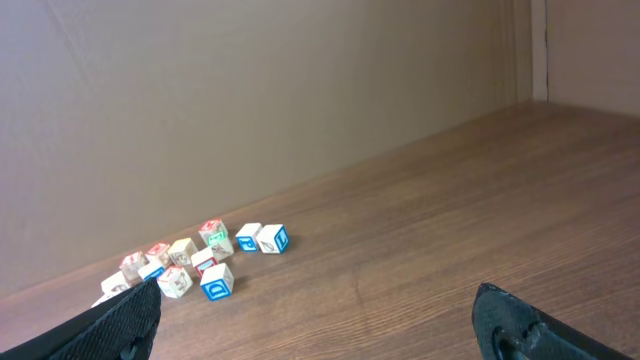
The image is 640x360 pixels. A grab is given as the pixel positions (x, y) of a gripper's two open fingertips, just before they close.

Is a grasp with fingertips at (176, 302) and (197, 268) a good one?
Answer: No

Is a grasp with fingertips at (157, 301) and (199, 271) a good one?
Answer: No

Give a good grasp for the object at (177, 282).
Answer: [[167, 304], [188, 270]]

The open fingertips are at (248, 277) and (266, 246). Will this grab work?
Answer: No

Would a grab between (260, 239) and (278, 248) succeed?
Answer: No

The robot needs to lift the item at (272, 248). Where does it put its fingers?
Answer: [[257, 262], [300, 230]]

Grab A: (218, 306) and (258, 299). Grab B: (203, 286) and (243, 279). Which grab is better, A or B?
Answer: B

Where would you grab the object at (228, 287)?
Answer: [[195, 292], [247, 278]]

